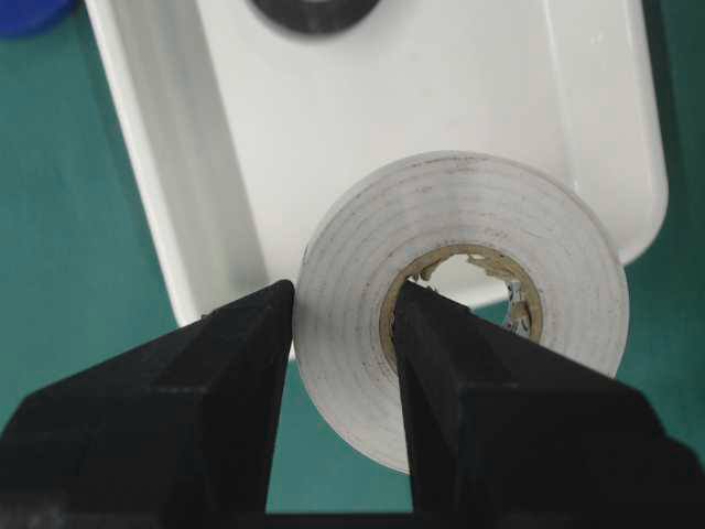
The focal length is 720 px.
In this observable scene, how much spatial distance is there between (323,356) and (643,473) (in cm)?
8.6

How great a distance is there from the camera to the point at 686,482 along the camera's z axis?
0.240ft

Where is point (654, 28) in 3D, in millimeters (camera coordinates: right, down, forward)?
(149, -121, 348)

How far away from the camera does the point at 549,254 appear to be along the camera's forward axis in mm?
153

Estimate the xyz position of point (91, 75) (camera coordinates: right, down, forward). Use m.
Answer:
(-0.110, -0.085, 0.305)

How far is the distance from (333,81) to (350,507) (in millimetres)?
209

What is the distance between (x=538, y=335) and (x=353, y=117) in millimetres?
187

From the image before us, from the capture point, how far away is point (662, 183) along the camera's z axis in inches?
12.43

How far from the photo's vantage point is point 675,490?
0.245 ft

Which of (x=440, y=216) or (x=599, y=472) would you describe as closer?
(x=599, y=472)

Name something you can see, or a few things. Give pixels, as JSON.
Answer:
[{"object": "white tape roll", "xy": [462, 298]}]

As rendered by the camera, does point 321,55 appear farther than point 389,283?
Yes

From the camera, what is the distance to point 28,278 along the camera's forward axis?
315 millimetres

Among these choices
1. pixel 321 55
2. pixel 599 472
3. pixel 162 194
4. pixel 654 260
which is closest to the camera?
pixel 599 472

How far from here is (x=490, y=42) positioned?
328mm

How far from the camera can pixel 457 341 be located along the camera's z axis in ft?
0.36

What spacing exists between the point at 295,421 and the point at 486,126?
0.17m

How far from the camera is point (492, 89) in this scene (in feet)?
1.09
